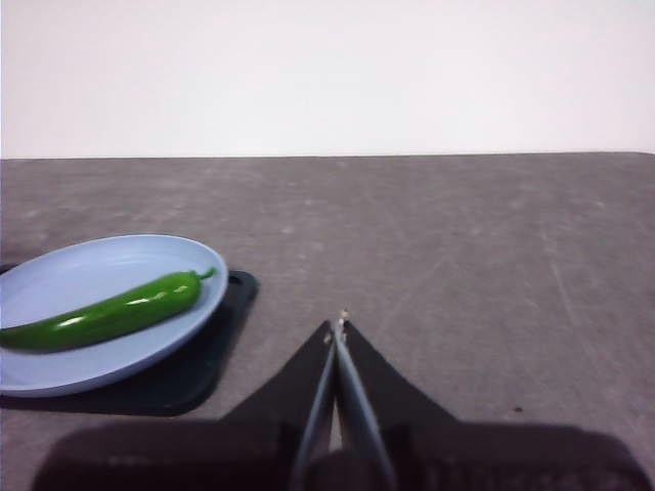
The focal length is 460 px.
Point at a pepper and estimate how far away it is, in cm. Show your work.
Location: (101, 315)
Edges: (105, 300), (117, 337)
Apparent size = √((117 − 105)² + (337 − 300)²) = 39 px
Actual size ≈ 2.9 cm
Distance from the camera = focal length × actual size / apparent size = 460 × 2.9 / 39 = 34.2 cm
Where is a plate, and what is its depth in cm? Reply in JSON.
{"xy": [61, 275], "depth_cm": 41.9}
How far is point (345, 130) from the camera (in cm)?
73.2
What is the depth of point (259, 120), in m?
0.728
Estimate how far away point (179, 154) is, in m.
0.759
